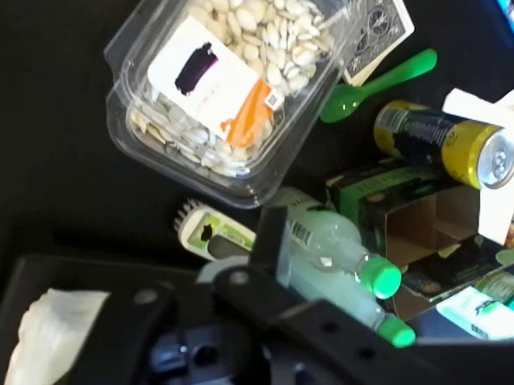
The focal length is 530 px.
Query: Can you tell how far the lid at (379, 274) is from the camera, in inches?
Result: roughly 15.1 in
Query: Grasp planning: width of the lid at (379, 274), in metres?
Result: roughly 0.031 m
